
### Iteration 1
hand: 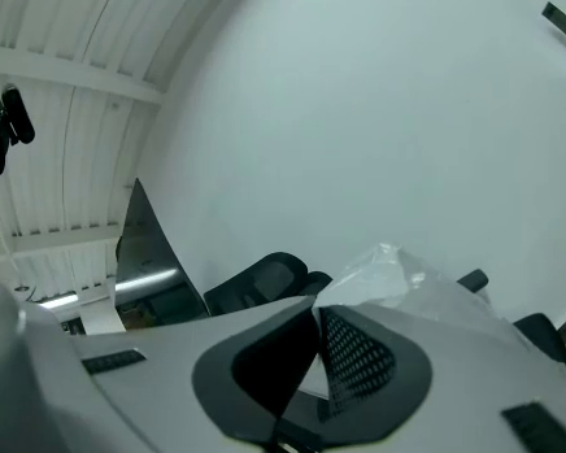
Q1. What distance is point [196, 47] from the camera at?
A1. about 39.9 inches

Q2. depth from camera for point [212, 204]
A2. about 42.3 inches


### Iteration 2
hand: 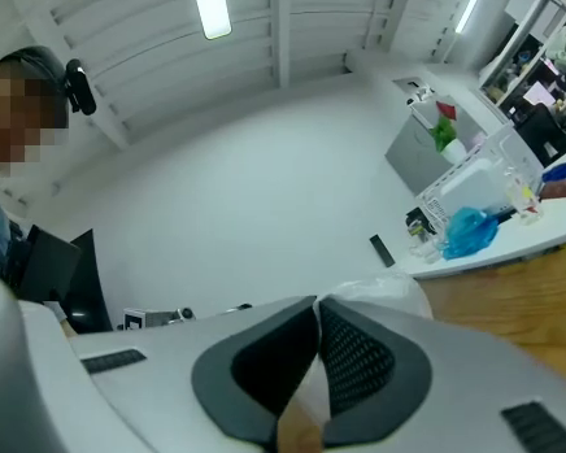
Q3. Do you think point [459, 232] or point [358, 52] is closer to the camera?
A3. point [459, 232]

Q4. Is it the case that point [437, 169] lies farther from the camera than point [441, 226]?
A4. yes

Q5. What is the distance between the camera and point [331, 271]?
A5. about 47.3 inches

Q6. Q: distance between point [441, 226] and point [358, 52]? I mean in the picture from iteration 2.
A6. about 87.1 inches

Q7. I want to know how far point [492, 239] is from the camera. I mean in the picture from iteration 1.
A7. about 16.2 inches

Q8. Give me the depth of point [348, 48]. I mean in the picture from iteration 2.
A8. about 63.0 inches

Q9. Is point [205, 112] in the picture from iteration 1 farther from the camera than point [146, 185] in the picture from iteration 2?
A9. no

